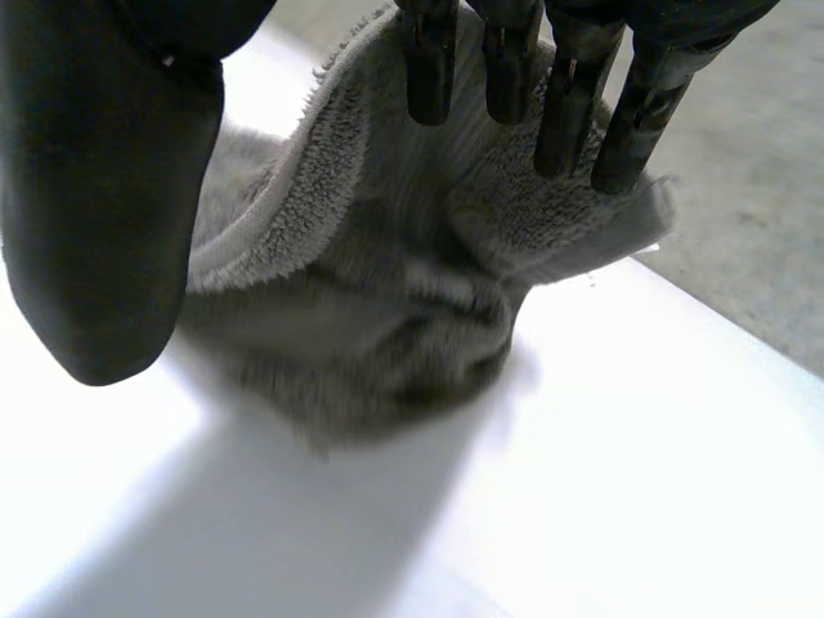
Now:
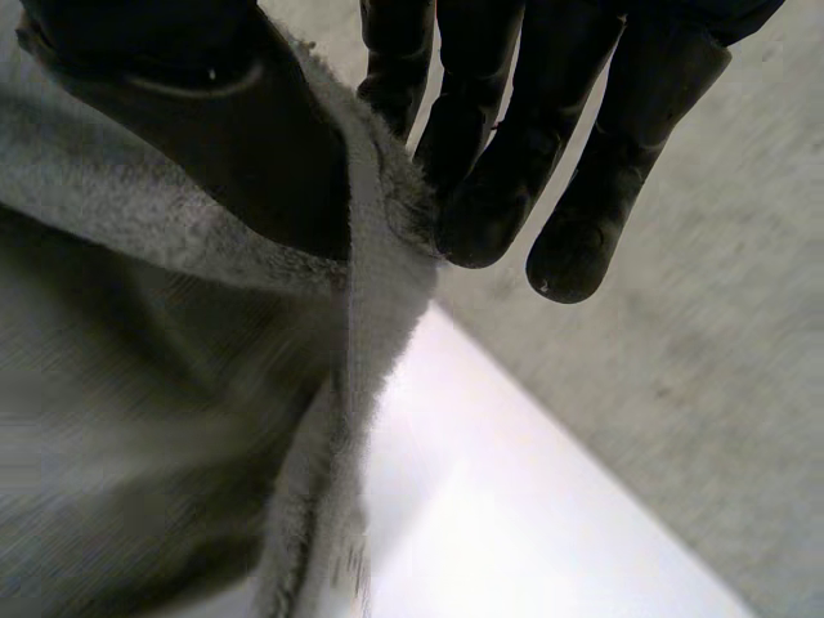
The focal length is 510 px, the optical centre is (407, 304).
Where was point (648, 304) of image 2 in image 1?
[726, 138]
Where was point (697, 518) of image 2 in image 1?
[786, 324]
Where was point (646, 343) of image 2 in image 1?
[727, 175]
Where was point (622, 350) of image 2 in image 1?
[703, 187]
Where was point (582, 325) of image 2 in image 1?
[662, 171]
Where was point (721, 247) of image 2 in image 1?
[799, 65]
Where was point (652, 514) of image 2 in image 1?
[743, 329]
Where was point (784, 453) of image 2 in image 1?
out of view
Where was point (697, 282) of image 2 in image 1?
[775, 106]
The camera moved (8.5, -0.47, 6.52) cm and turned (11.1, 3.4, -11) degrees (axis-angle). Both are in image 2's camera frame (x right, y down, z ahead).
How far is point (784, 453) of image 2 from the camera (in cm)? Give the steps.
Match in image 1: out of view, so can't triangulate
Estimated depth: about 49.6 cm
